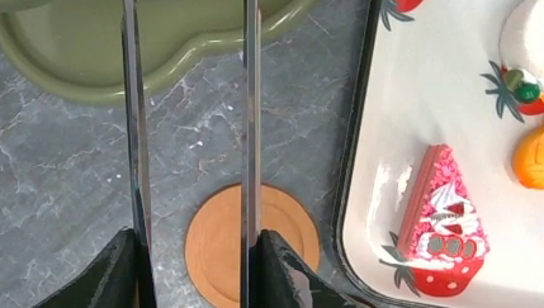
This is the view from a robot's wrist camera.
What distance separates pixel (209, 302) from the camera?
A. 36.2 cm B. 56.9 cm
A. 36.2 cm
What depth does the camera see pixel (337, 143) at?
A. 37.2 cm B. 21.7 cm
A. 37.2 cm
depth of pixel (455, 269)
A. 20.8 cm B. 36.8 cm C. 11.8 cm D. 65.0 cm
B. 36.8 cm
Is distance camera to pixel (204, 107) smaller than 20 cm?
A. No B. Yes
A. No
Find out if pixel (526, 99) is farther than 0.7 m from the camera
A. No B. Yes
A. No
